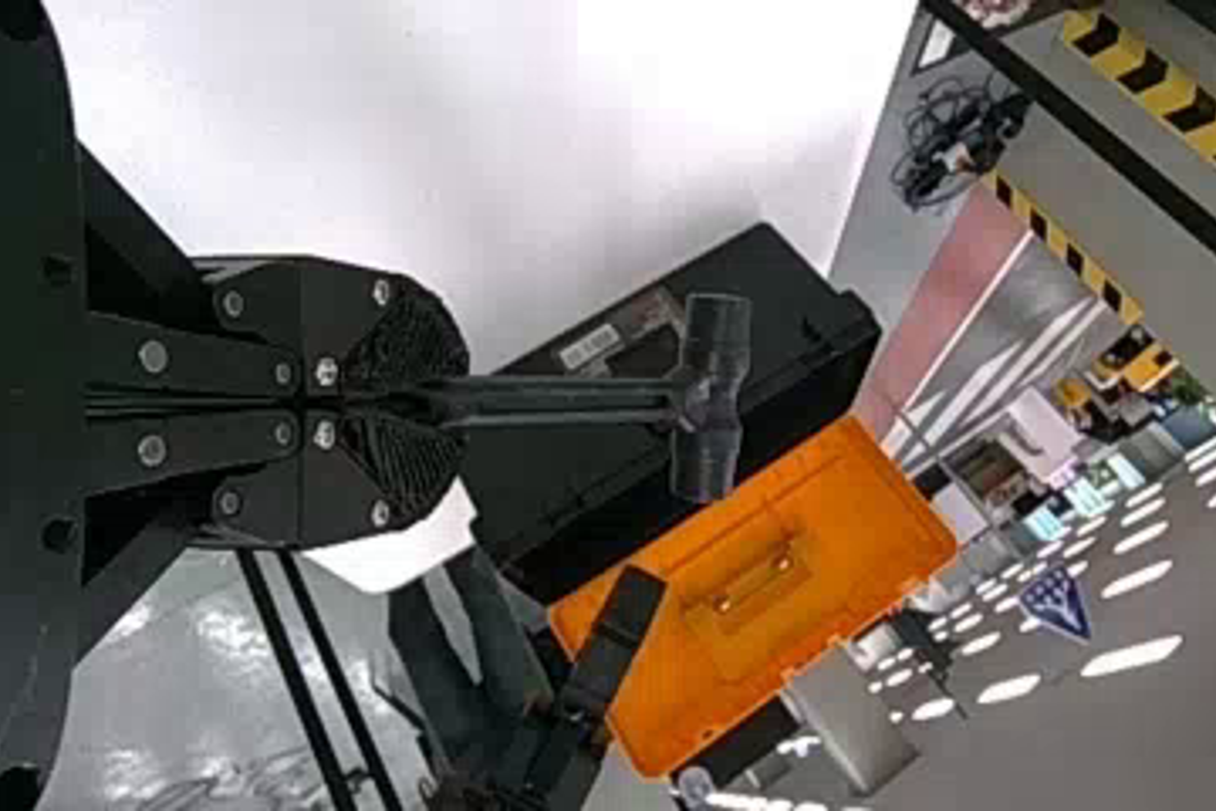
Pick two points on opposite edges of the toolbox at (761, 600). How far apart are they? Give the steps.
Actual span ≈ 17.4 cm
Edges: (704, 511), (803, 665)
Span in the image = √((803 − 704)² + (665 − 511)²) = 183 px
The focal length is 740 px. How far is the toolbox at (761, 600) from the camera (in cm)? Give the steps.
Depth = focal length × actual span ÷ span in the image = 740 × 17.4 ÷ 183 = 70.4 cm
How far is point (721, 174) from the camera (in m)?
0.561
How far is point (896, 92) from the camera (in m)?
2.039
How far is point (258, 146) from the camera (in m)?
0.335
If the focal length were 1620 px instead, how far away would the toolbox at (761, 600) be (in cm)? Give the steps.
Depth = focal length × actual span ÷ span in the image = 1620 × 17.4 ÷ 183 = 154.0 cm
